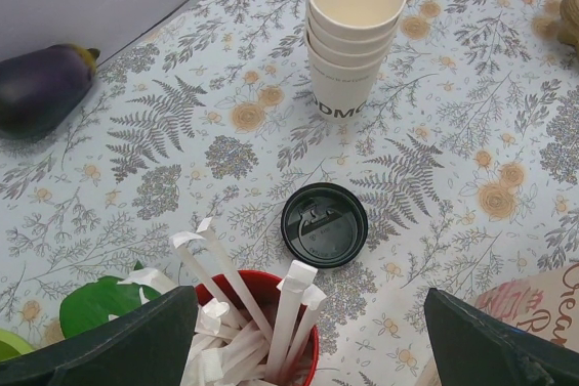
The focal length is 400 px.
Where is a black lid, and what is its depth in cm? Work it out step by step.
Pixel: (324, 217)
Edges: (281, 225), (367, 225)
Apparent size = 367 − 281 = 86 px
True size ≈ 9.2 cm
Distance from the camera = focal length × true size ÷ apparent size = 400 × 9.2 ÷ 86 = 42.8 cm
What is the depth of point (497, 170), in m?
0.481
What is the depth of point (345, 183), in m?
0.470
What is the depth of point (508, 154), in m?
0.488
